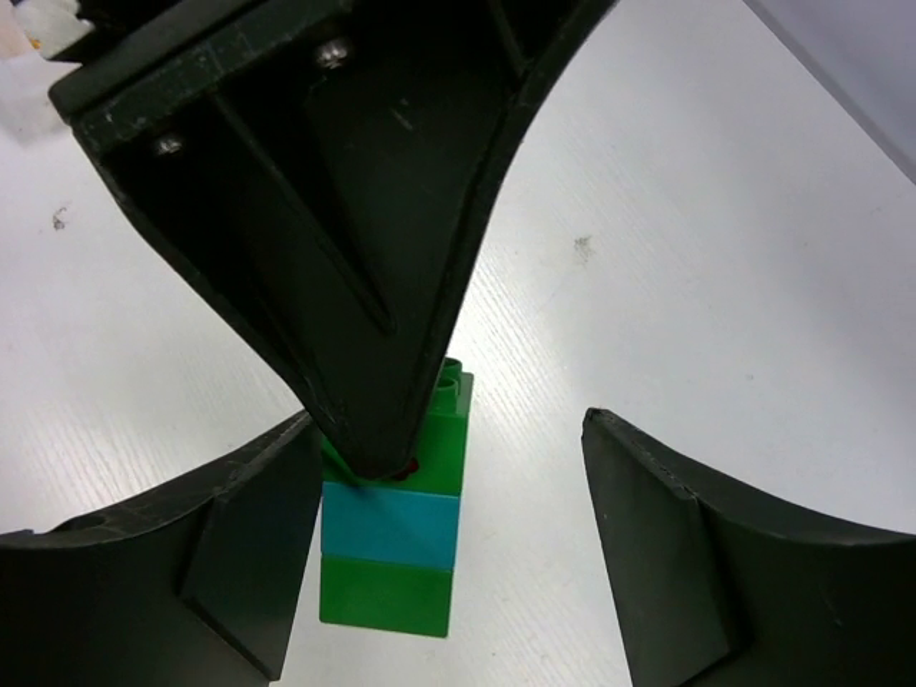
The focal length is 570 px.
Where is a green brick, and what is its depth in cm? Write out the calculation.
Location: (392, 597)
Endpoints: (320, 588), (450, 605)
Apparent span = sqrt((450 - 320)^2 + (605 - 588)^2) = 131 px
Physical span ≈ 3.2 cm
Distance = focal length * physical span / apparent span = 570 * 3.2 / 131 = 13.9 cm
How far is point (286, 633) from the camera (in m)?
0.12
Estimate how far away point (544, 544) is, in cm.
33.1
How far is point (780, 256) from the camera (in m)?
0.40
